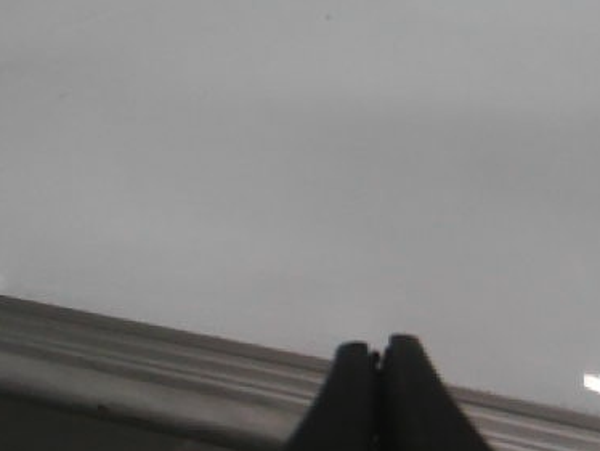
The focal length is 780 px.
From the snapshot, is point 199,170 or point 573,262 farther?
point 199,170

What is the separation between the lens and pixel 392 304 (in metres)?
0.173

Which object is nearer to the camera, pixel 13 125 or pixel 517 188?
pixel 517 188

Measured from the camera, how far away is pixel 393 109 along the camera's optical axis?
0.175 meters

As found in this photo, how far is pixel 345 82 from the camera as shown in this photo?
0.178 metres

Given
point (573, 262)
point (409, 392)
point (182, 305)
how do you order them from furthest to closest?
point (182, 305), point (573, 262), point (409, 392)

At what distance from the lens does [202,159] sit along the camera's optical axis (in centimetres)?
18.6

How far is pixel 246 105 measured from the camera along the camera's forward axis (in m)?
0.184

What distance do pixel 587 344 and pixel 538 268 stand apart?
0.061 feet

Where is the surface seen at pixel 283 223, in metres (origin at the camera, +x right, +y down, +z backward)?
(-0.004, 0.000, -0.180)

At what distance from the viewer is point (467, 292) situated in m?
0.168

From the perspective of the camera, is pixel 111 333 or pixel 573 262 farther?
pixel 111 333

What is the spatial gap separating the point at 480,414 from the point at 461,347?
0.014m

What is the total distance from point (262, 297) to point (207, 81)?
2.07 inches

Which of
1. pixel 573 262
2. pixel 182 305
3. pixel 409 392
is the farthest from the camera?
pixel 182 305

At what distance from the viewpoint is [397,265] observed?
0.568 ft

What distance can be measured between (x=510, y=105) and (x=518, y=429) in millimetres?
69

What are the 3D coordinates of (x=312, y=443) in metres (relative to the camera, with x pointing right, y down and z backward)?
(0.001, 0.023, -0.085)

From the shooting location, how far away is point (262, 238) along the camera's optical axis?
181mm

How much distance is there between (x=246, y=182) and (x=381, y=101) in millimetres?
36

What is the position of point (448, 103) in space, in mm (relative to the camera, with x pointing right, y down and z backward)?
(33, -27, -172)

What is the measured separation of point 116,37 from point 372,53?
63 millimetres

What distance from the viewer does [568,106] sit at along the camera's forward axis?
6.51 inches
